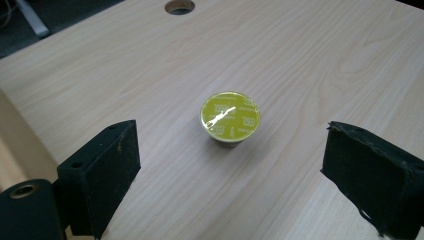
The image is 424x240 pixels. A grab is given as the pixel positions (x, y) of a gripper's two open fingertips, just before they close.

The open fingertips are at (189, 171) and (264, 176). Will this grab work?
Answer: No

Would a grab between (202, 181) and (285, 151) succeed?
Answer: No

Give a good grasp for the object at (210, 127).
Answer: [[191, 127], [266, 135]]

